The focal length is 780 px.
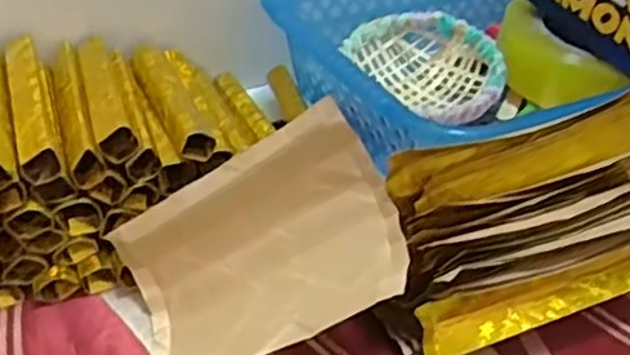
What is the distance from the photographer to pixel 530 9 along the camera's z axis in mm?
575

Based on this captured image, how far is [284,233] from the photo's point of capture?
0.40m

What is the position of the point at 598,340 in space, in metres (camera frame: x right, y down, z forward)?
(0.151, 0.087, 0.413)

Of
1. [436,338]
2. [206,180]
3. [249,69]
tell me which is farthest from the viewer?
[249,69]

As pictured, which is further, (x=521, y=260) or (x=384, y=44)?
(x=384, y=44)

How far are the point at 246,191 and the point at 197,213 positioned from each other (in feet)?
0.10

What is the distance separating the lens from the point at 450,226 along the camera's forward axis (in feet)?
1.25

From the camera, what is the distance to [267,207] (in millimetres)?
406

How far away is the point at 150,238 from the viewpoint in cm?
42.6

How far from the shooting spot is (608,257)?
405mm

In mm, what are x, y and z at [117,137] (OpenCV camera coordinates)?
(-107, -22, 430)

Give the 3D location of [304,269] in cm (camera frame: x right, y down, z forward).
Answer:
(-0.5, 4.5, 39.3)

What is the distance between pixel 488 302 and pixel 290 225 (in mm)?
107

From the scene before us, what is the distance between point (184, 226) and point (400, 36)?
263mm

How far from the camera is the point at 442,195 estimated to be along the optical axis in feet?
1.30

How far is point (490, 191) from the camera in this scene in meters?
0.41

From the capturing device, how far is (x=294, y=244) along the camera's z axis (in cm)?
40.2

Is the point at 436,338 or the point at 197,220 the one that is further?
the point at 197,220

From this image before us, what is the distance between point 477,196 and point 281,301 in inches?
4.49

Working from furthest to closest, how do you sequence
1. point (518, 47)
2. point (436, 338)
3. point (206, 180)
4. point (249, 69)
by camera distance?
point (249, 69)
point (518, 47)
point (206, 180)
point (436, 338)

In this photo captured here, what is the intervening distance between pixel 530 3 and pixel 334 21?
5.92 inches

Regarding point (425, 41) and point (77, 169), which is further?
point (425, 41)

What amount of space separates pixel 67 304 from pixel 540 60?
357 mm
